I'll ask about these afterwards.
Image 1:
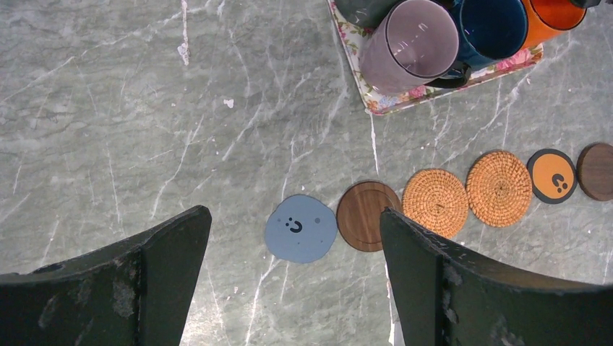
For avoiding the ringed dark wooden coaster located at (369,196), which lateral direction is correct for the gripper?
left

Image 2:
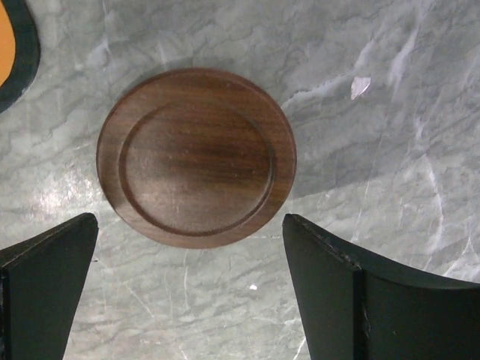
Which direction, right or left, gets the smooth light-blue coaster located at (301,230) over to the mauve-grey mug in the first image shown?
right

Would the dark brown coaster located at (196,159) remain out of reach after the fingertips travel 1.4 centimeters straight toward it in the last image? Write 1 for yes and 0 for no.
1

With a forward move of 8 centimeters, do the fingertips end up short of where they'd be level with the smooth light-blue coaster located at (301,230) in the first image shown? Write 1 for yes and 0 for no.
1

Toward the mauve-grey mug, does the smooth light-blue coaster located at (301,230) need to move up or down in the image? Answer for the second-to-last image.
up

